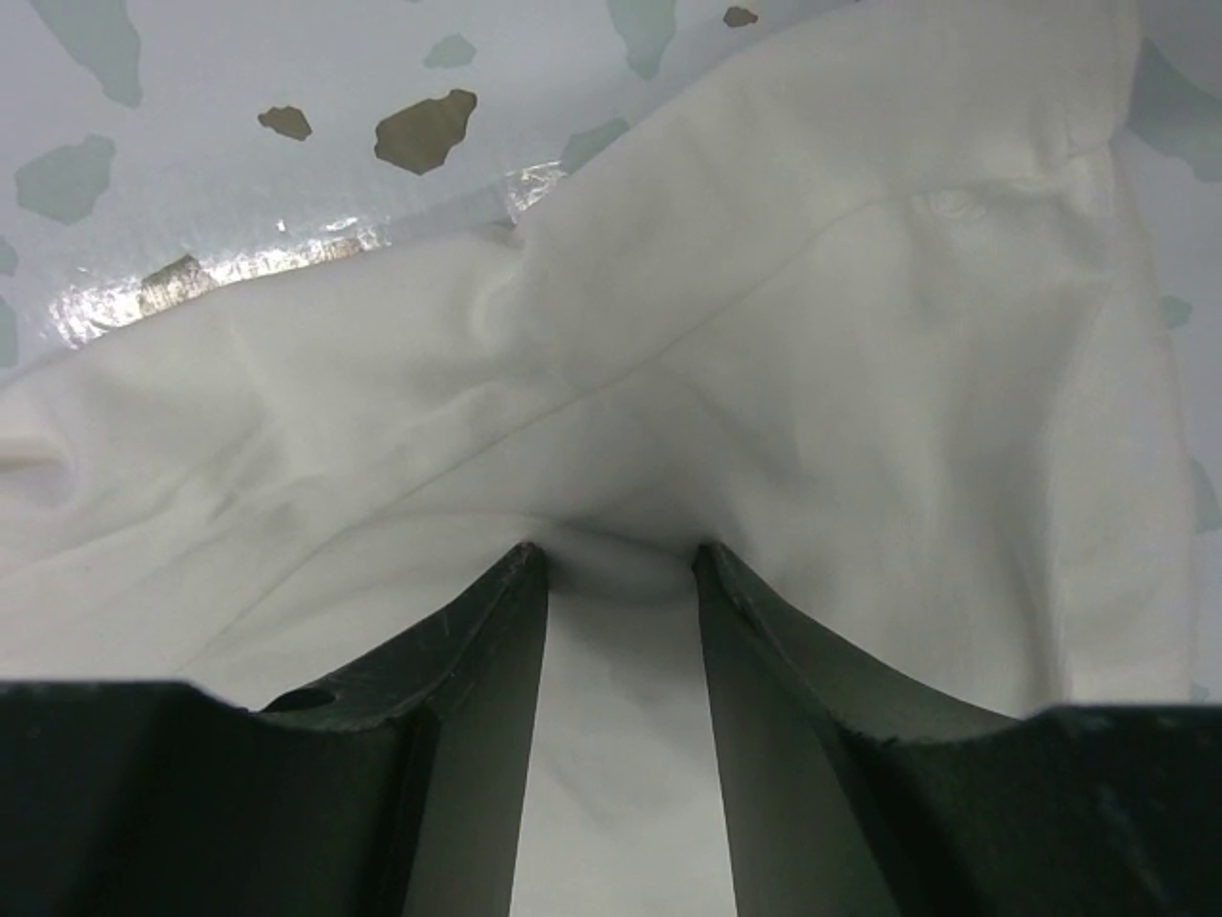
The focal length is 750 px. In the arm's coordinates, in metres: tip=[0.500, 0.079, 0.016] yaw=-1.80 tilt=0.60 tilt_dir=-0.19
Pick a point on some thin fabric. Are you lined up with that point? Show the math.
Thin fabric: pixel (833, 329)
Going straight down, the gripper lands at: (619, 560)
Gap right in the picture ≈ 0.038 m
Gap up in the picture ≈ 0.046 m
Picture right, in the arm's axes = (cos(yaw), sin(yaw)) = (cos(-1.80), sin(-1.80)) = (-0.227, -0.974)
Picture up, in the arm's axes = (-sin(yaw), cos(yaw)) = (0.974, -0.227)
Move = gap right × picture right + gap up × picture up = 0.038 × (-0.227, -0.974) + 0.046 × (0.974, -0.227) = (0.036, -0.047) m
Target = tip + move = (0.500, 0.079) + (0.036, -0.047) = (0.536, 0.032) m
Length of the move = √(0.036² + (-0.047)²) = 0.059 m
Lined up (within 0.02 m)? 0.059 ≥ 0.02, so no
